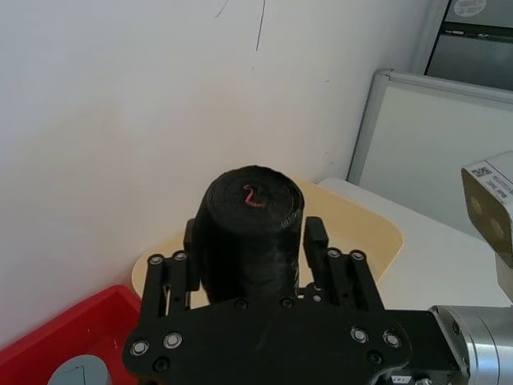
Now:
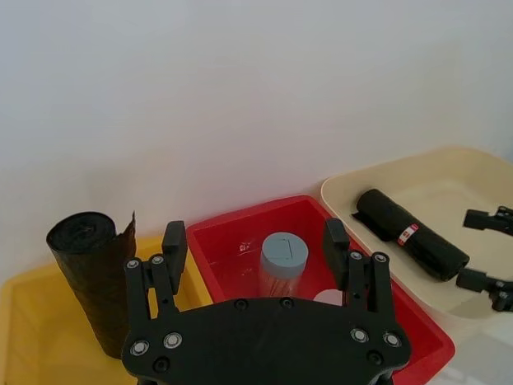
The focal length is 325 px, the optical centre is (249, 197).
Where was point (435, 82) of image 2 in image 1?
[233, 128]
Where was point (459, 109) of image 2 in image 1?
[267, 144]
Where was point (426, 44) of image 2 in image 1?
[209, 97]
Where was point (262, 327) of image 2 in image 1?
on the gripper
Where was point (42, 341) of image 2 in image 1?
out of view
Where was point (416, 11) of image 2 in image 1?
[184, 69]
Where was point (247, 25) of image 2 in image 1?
out of view
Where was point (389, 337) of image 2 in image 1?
on the gripper
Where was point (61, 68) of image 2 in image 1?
out of view
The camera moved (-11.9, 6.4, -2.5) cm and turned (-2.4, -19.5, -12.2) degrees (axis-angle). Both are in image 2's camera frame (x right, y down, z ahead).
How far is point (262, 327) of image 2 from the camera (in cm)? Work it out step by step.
Same point in image 1: it moves with the camera, so can't triangulate
Depth ≈ 10.7 cm
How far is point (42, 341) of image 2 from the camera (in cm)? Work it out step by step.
Same point in image 1: out of view, so can't triangulate
Depth ≈ 33.5 cm
